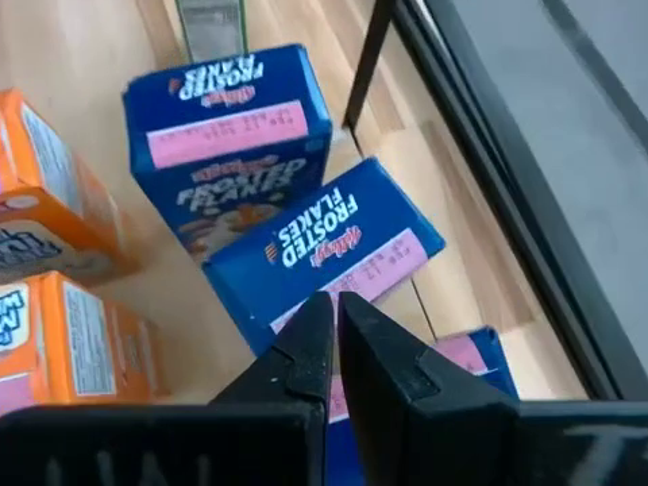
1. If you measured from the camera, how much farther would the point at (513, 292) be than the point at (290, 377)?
My estimate is 258 mm.
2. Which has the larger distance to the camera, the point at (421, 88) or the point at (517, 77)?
Looks like the point at (517, 77).
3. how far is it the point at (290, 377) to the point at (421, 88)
Looks like 352 mm.
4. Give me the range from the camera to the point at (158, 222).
Looks like 266 mm.
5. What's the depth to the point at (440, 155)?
It's about 352 mm away.
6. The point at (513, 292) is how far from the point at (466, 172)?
roughly 98 mm
